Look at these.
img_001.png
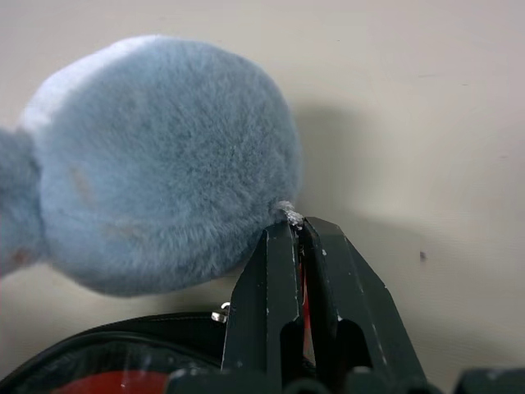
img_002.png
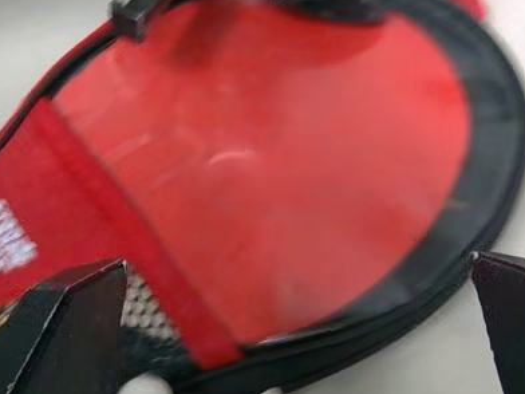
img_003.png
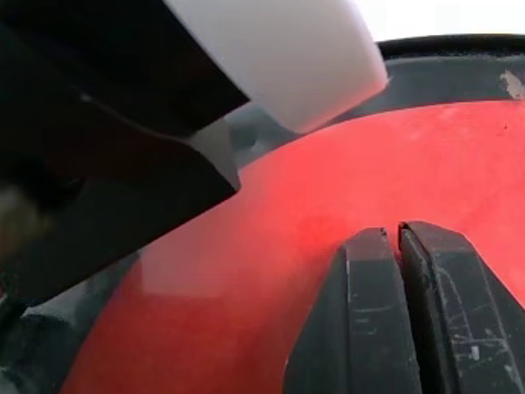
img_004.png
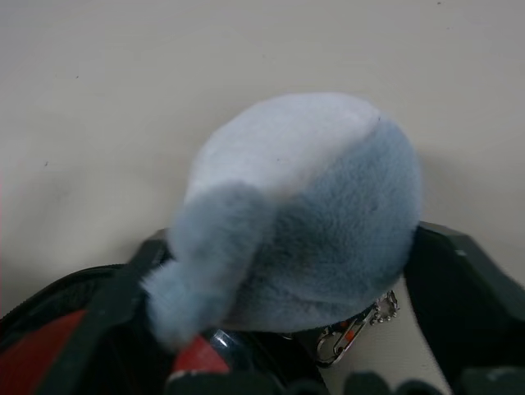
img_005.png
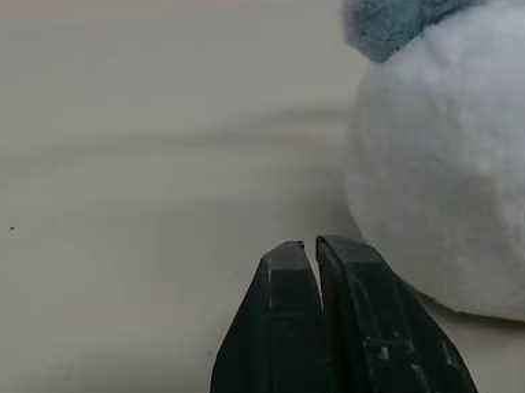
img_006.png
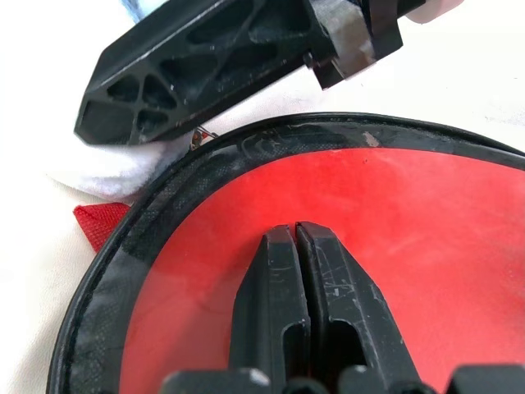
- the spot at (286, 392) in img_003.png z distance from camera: 6.5 cm.
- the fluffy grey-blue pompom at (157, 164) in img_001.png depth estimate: 7.7 cm.
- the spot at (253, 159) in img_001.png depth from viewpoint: 8.5 cm.
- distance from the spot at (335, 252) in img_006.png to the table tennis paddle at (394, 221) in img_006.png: 4.1 cm.
